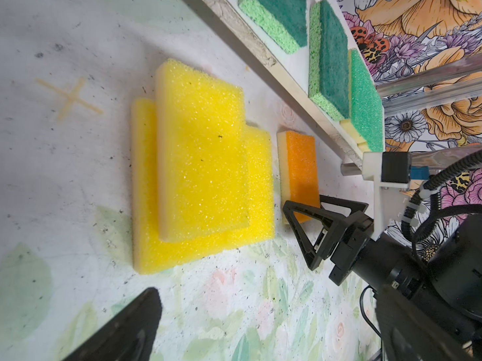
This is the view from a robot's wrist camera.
**For a viewer looking at a mirror reflection of this photo, which item sits on the right-hand side, the yellow sponge at pixel (202, 190) or the orange foam sponge at pixel (296, 145)?**
The yellow sponge

**Suppose a hand presses on the camera-view right side of the yellow sponge at pixel (202, 190) and shoves it sideways; will the yellow sponge at pixel (202, 190) go away from the gripper or toward the gripper?**
Away from the gripper

**If they were matching objects, which would take up fewer pixels in this wrist-camera shot, the yellow sponge at pixel (202, 190) or the orange foam sponge at pixel (296, 145)?**
The orange foam sponge

**Were the two exactly the same model, which would appear tinier in this gripper's view, the orange foam sponge at pixel (296, 145) or the yellow sponge at pixel (202, 190)?**
The orange foam sponge

